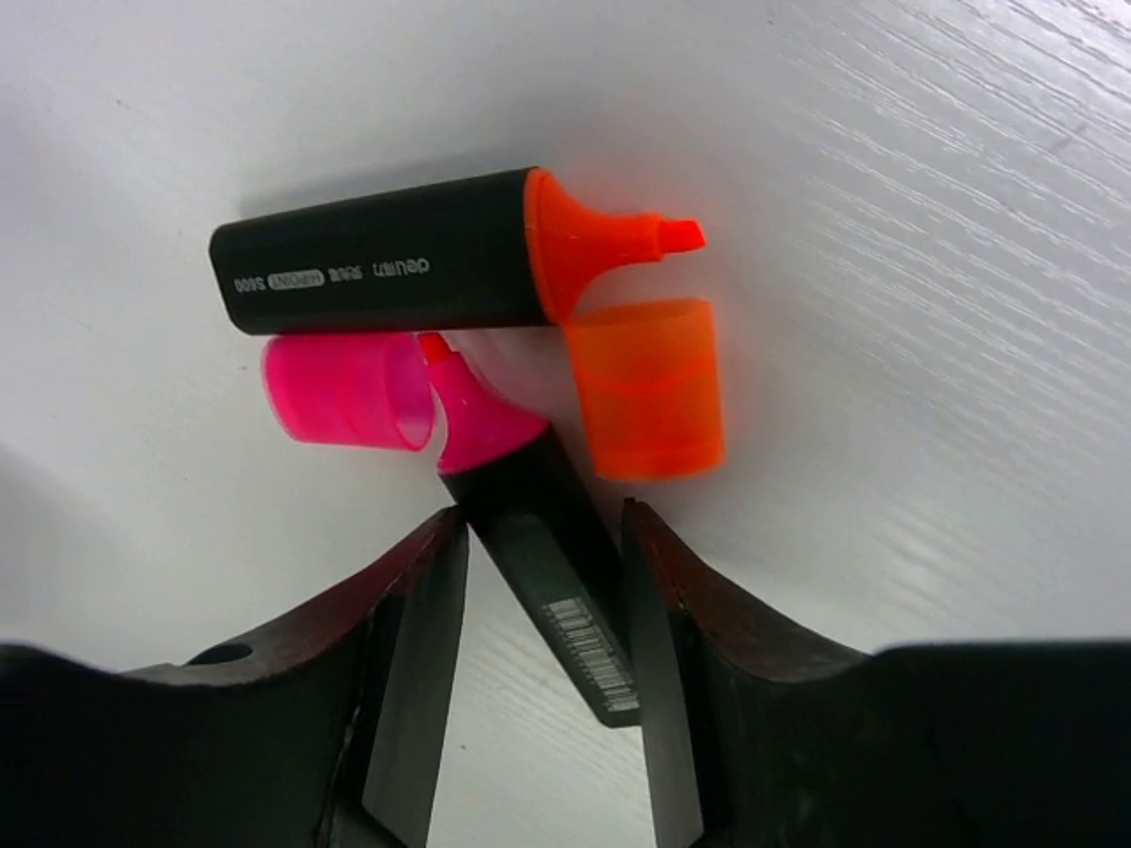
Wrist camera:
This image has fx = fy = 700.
Lengthwise, the pink cap at <340, 387> comes in at around 1.4 inches.
The estimated width of the orange cap at <645, 363> is 1.0 inches.
Comparing the orange cap at <645, 363> with the pink cap at <340, 387>, the nearer to the camera is the orange cap.
